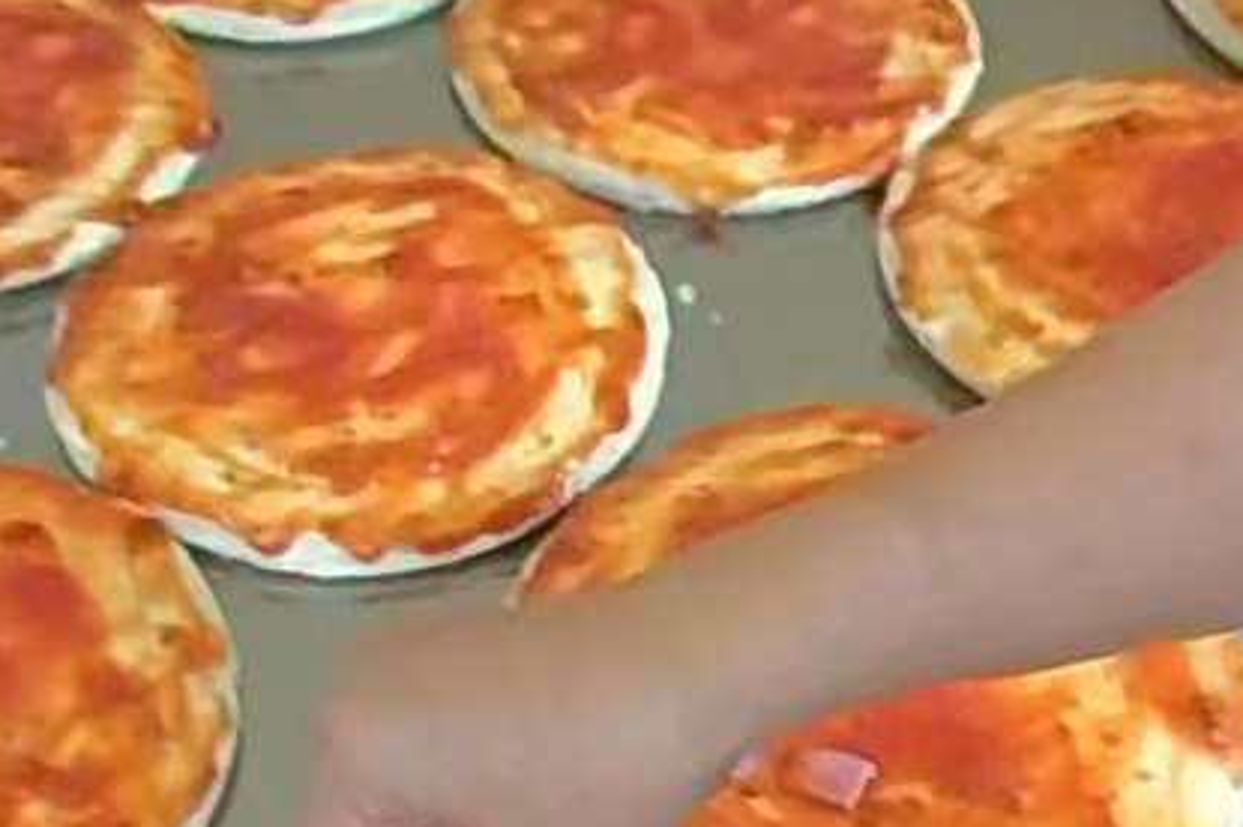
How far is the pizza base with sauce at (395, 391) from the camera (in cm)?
63.1
